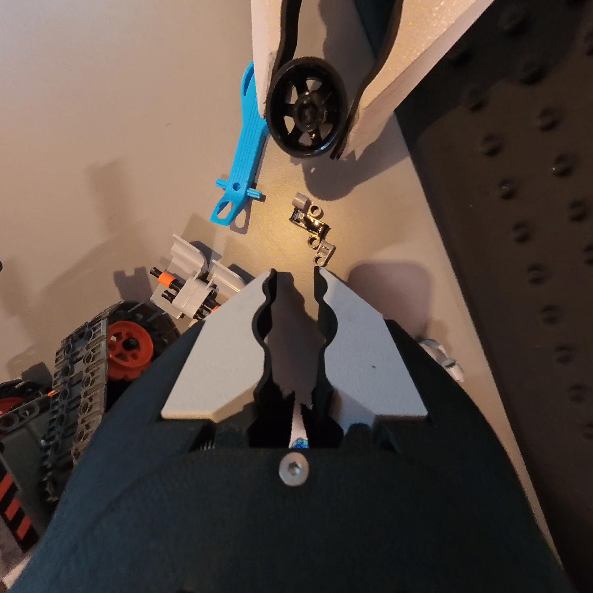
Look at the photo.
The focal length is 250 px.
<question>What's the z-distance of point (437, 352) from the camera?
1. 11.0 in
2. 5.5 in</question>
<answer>2.</answer>
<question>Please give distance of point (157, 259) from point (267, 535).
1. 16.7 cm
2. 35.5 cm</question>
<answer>1.</answer>
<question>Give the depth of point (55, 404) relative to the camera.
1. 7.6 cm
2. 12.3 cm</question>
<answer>2.</answer>
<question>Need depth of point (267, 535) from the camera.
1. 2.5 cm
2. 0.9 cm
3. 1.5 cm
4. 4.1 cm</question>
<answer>4.</answer>
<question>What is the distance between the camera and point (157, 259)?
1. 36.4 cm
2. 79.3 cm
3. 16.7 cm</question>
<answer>3.</answer>
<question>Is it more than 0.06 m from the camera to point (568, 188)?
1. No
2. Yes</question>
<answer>2.</answer>
